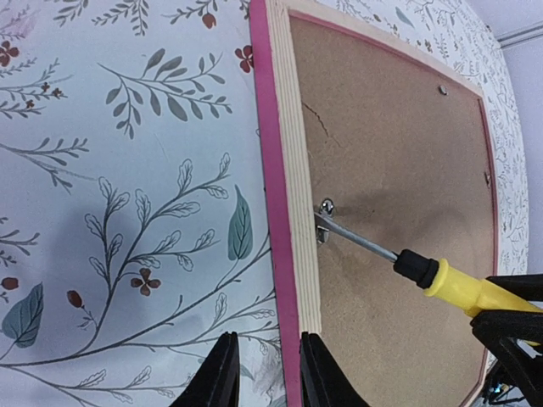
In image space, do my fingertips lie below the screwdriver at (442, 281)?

Yes

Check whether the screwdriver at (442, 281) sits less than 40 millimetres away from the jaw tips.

No

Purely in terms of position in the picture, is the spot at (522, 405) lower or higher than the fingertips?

Lower

